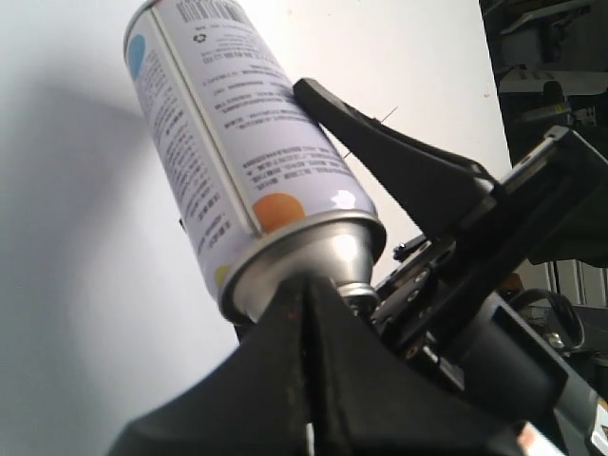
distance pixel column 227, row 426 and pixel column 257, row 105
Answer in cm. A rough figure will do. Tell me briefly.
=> About 11 centimeters.
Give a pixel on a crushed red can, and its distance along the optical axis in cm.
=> The camera can't see the crushed red can from here.
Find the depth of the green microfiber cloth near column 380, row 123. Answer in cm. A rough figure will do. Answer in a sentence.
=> This image doesn't seem to have a green microfiber cloth in it.
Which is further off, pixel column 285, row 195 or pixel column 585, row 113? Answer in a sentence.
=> My answer is pixel column 585, row 113.
